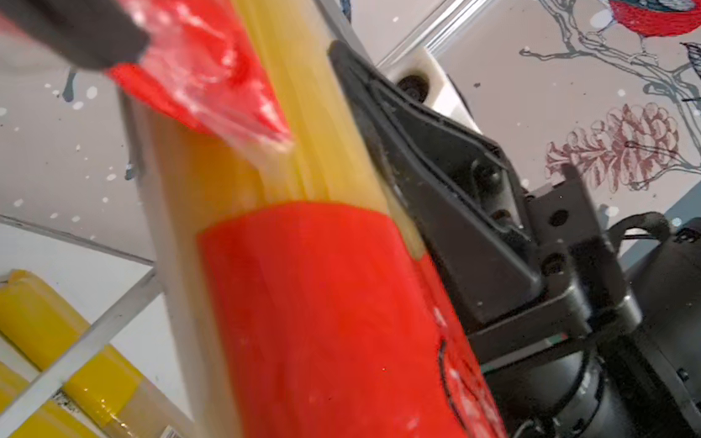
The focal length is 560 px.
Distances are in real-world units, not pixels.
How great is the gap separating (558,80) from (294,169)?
781 millimetres

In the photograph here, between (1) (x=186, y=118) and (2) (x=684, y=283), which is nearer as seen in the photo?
(1) (x=186, y=118)

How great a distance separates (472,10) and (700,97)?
1.121 ft

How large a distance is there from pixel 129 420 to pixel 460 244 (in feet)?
1.612

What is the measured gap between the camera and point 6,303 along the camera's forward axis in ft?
1.724

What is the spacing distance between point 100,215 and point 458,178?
68.8cm

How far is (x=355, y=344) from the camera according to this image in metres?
0.079

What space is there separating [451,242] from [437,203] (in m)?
0.011

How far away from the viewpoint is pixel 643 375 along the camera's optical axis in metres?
0.223

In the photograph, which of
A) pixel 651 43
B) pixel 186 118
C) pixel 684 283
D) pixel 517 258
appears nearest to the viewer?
pixel 186 118

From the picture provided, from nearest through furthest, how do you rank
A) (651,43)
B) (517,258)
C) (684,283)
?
(517,258) → (684,283) → (651,43)

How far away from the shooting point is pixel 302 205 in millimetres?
86

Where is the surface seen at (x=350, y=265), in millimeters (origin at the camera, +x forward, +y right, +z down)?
(84, 0, 6)

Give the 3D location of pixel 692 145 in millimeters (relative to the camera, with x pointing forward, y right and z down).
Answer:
(691, 434, -86)

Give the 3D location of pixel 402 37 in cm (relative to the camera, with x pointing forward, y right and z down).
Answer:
(86.3, 8.1, -25.6)

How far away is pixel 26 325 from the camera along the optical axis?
1.732 ft

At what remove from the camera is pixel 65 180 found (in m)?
0.704

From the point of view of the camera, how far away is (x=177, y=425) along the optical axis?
59.2 centimetres

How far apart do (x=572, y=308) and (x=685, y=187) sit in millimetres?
642

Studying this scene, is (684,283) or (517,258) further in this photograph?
(684,283)

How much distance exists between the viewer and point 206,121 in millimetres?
80

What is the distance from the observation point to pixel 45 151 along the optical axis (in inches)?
26.15
